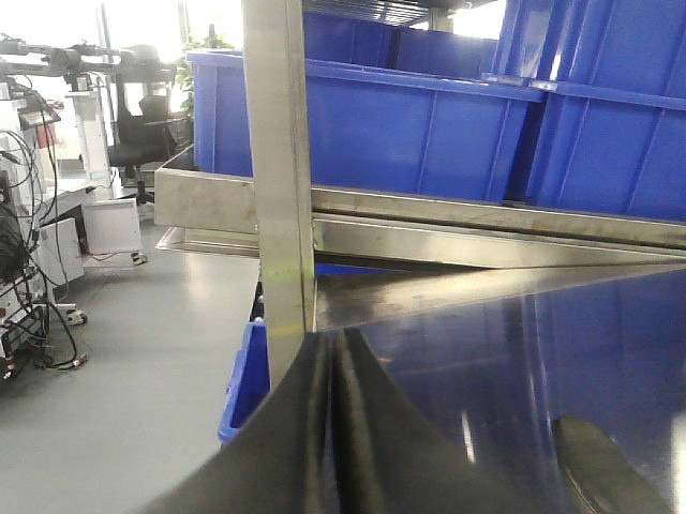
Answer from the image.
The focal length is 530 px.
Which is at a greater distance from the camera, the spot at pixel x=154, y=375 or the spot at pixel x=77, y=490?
the spot at pixel x=154, y=375

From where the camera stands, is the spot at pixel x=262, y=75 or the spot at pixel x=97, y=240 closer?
the spot at pixel x=262, y=75

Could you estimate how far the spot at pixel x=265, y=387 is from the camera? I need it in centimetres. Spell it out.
one hundred eight centimetres

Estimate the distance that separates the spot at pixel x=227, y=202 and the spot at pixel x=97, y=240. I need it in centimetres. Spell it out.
two hundred twenty-six centimetres

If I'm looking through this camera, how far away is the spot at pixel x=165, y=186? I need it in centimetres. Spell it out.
sixty-four centimetres

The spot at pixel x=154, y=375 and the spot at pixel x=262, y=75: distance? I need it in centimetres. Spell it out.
one hundred forty-five centimetres

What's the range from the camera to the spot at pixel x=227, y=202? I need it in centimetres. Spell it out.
sixty-five centimetres

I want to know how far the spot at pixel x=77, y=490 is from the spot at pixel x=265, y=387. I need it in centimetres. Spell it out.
sixty-two centimetres

